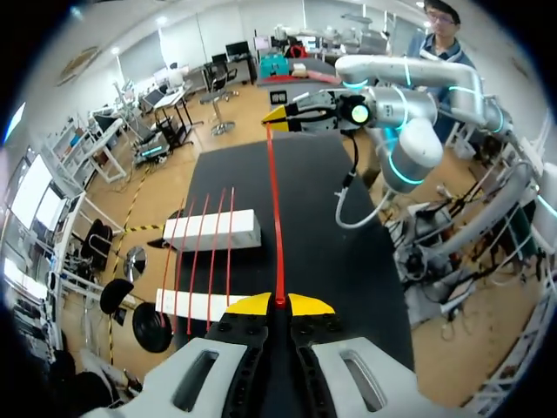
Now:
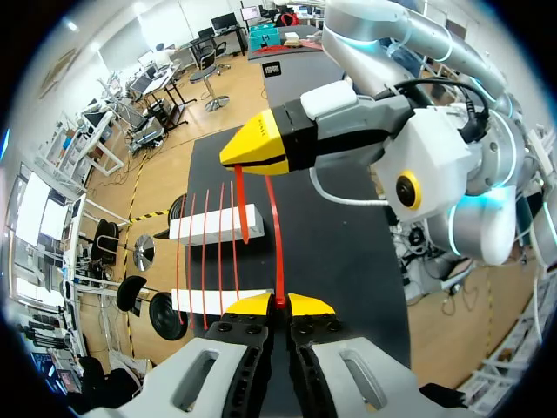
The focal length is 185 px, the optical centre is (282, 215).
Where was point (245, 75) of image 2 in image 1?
[252, 103]
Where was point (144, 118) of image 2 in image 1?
[152, 132]
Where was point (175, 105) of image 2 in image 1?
[182, 125]
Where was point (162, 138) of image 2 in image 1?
[166, 155]
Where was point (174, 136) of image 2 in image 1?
[178, 154]
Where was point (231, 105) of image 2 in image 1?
[236, 131]
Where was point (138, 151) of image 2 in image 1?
[142, 165]
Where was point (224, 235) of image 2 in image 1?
[219, 240]
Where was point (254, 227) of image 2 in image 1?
[252, 233]
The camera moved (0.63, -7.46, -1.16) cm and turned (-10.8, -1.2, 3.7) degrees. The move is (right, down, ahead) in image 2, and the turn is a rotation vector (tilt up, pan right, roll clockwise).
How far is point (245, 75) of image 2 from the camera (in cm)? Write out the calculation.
In image 1: (252, 103)
Lens distortion: too large to triangulate
Depth by eye ≈ 236.9 cm
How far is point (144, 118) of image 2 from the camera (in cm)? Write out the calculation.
In image 1: (152, 132)
Lens distortion: too large to triangulate
Depth by eye ≈ 180.9 cm
